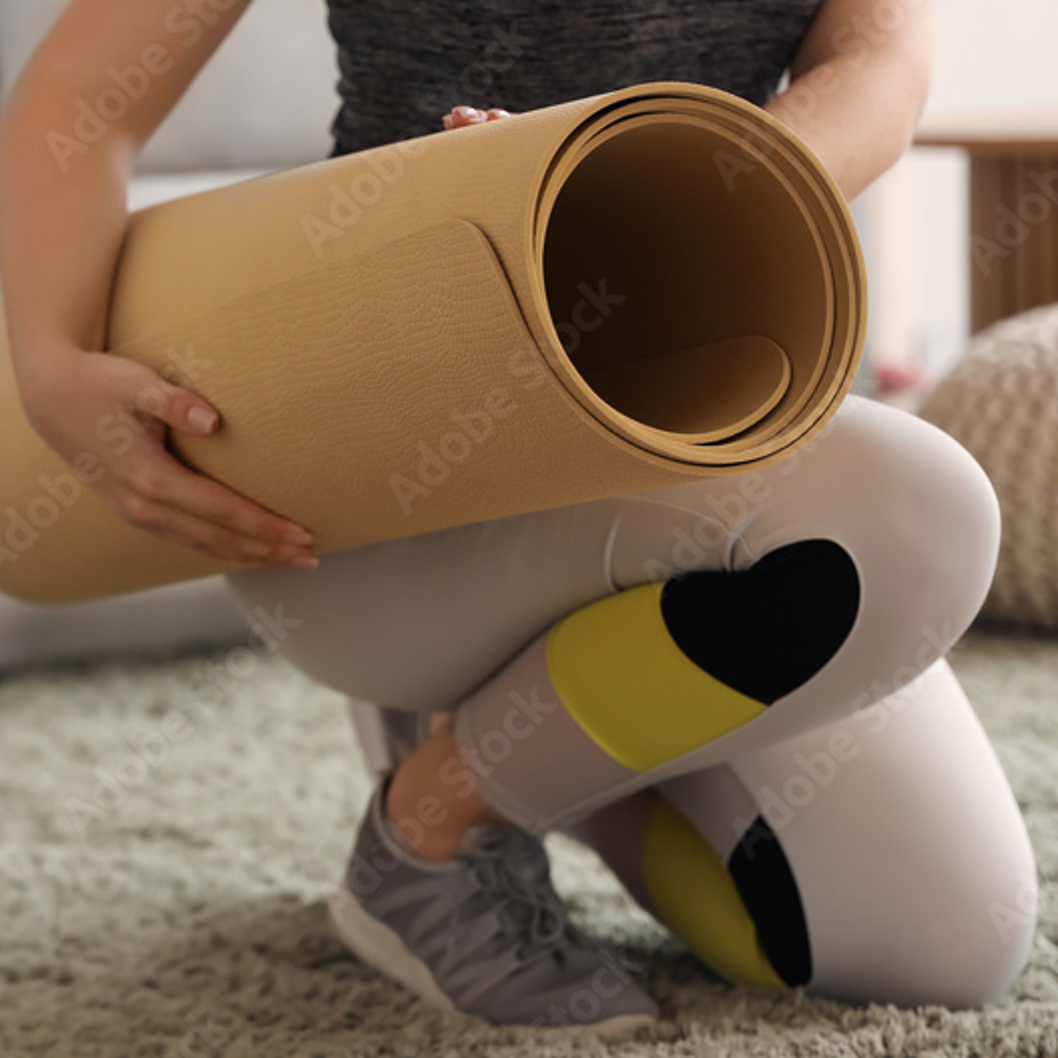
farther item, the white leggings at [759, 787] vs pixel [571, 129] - The white leggings at [759, 787].
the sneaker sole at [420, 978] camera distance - 1.76 m.
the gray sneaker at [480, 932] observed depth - 1.74 m.
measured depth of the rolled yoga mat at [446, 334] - 1.39 m.
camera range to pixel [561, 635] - 1.65 m.
